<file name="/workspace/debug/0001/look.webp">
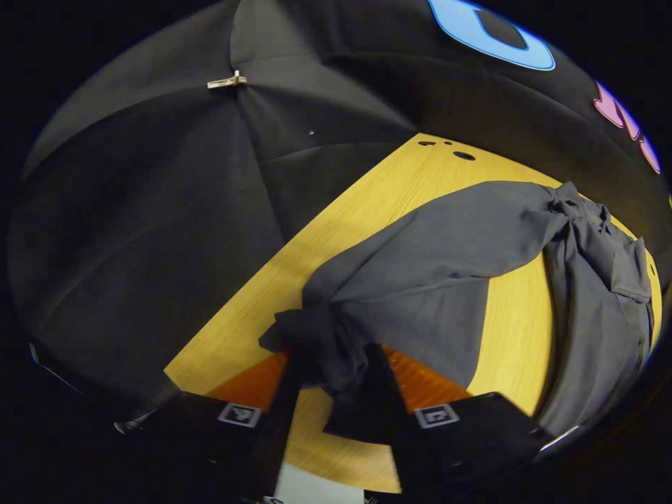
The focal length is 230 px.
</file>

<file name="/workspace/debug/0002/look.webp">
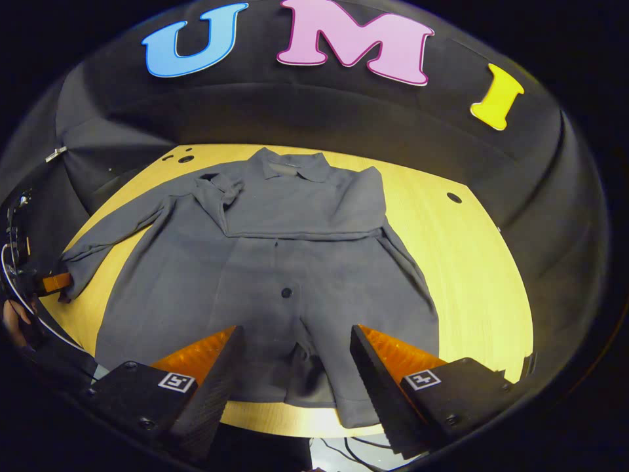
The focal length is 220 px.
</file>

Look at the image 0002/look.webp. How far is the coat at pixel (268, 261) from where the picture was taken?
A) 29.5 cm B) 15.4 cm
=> A) 29.5 cm
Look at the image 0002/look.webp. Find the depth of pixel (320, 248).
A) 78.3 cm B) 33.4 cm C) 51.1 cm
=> B) 33.4 cm
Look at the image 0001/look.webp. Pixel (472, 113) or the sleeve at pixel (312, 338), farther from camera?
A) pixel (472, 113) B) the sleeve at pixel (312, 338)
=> A) pixel (472, 113)
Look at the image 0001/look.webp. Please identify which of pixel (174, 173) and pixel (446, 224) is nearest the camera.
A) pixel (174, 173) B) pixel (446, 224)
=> B) pixel (446, 224)
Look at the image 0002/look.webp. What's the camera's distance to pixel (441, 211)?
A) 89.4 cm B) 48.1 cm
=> B) 48.1 cm
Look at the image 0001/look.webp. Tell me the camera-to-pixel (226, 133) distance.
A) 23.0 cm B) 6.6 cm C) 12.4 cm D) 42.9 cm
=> D) 42.9 cm
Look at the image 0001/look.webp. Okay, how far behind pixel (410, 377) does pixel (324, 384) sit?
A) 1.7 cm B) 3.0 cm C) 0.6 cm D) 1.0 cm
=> B) 3.0 cm
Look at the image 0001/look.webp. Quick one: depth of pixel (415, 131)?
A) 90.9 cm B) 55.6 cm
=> B) 55.6 cm
